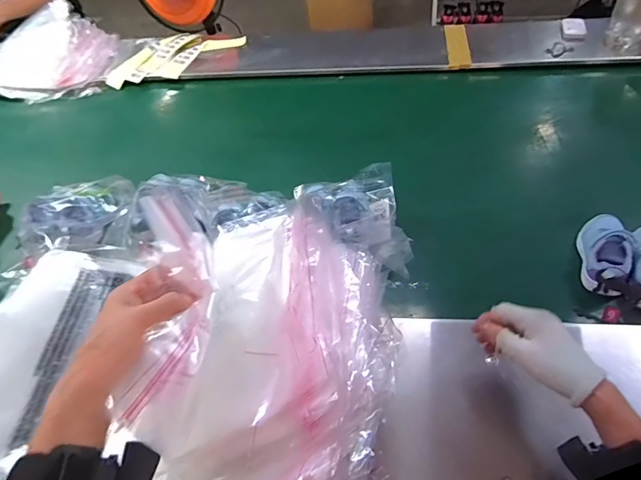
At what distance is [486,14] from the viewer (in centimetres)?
231.9

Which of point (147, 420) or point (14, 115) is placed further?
point (14, 115)

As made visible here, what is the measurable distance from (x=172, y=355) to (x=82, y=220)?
56.5 centimetres

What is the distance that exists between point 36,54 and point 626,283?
5.098 ft

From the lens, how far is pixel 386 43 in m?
1.170

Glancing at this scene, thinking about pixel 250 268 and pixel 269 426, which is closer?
pixel 269 426

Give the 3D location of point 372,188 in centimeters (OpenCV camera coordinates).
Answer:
(9.5, -9.3, 75.0)

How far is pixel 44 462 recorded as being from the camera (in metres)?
0.310

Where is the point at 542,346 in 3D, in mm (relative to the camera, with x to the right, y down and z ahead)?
(238, 114, 433)

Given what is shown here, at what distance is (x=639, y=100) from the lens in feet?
3.362

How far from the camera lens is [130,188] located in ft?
2.939

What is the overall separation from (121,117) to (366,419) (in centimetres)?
112.0

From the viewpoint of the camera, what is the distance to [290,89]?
1161 millimetres

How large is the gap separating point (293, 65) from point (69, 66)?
2.088ft

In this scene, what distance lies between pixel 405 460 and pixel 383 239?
0.340 metres

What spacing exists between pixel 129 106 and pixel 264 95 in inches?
14.79

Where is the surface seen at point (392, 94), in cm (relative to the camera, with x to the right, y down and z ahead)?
(19.1, -38.2, 109.8)

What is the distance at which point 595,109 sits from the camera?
108.5 cm

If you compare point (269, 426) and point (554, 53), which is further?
point (554, 53)

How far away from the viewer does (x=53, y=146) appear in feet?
3.873

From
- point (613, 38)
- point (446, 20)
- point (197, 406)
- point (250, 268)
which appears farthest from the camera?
point (446, 20)

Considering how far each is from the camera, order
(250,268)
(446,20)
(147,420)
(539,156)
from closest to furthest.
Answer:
1. (147,420)
2. (250,268)
3. (539,156)
4. (446,20)

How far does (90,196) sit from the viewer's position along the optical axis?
2.822ft
